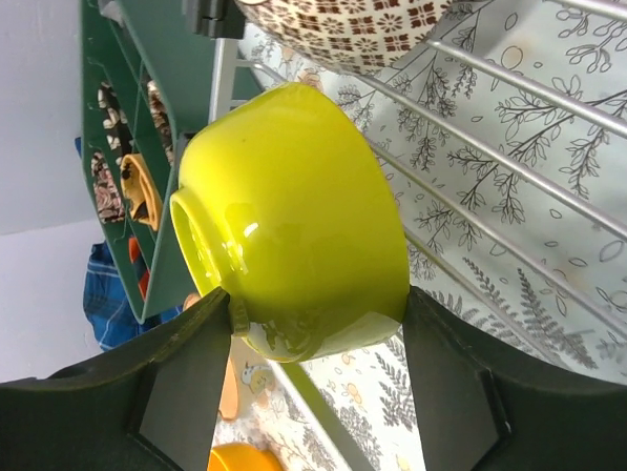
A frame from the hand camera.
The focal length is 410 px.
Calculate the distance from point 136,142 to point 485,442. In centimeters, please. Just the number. 38.4
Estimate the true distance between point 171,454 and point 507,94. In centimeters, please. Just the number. 17.5
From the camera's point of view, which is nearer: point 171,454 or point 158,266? point 171,454
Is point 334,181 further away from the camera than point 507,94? Nope.
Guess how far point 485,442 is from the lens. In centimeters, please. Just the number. 7.3
